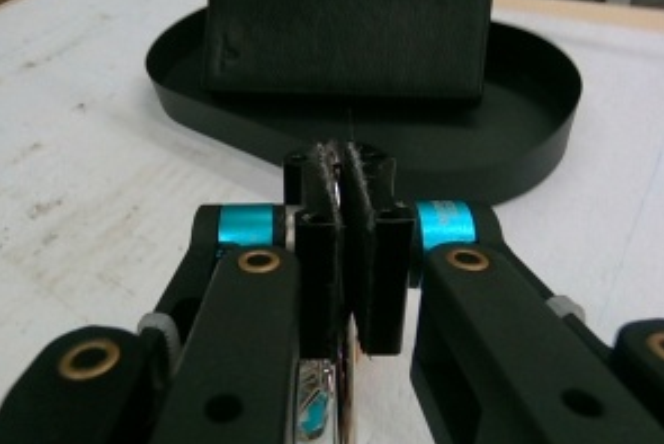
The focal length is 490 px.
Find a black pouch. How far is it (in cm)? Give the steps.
Pixel: (359, 23)
Endpoints: (208, 20), (489, 20)
Size in the image = 489 - 208 = 281 px
Actual size ~ 18.3 cm
Depth = focal length * actual size / size in the image = 490 * 18.3 / 281 = 31.9 cm
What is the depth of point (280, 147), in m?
0.275
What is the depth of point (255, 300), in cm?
6.7
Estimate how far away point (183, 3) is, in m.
0.503
